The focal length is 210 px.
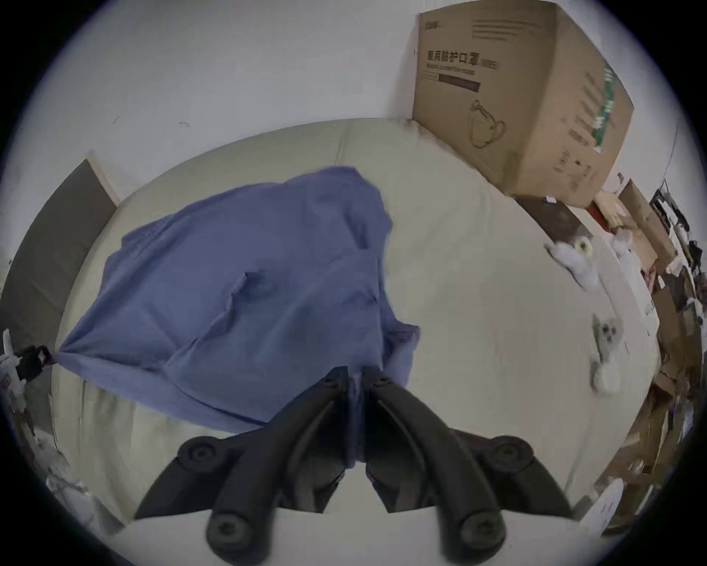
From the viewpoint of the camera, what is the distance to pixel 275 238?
0.256m

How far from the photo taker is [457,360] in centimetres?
18.6

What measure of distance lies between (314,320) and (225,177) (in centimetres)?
46.6

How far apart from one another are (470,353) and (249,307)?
24.2cm

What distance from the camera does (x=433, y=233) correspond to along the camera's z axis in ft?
0.923

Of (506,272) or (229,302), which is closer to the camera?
(229,302)

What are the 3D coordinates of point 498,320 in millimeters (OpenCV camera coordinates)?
(171, 44, 207)

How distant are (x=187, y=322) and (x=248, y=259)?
0.361 ft

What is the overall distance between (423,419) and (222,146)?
961 millimetres

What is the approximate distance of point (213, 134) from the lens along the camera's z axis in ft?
1.874

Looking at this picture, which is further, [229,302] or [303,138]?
[303,138]

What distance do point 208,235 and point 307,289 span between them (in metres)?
0.194

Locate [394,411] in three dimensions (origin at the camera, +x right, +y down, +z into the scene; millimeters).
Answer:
(15, 47, 67)

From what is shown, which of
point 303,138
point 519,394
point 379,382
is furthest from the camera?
point 303,138

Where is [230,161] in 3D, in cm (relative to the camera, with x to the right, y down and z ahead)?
(-36.1, -35.8, 47.9)

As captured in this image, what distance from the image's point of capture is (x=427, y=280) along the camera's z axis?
0.781 feet

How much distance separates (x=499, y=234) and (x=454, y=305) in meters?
0.173

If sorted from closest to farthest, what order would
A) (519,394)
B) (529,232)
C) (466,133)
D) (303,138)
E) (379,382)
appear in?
(379,382) → (519,394) → (529,232) → (466,133) → (303,138)

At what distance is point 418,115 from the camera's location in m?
0.626

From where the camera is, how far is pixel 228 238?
25.8 cm

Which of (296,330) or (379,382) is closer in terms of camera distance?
(379,382)

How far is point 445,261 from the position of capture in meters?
0.253

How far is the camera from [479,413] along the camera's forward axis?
6.09 inches
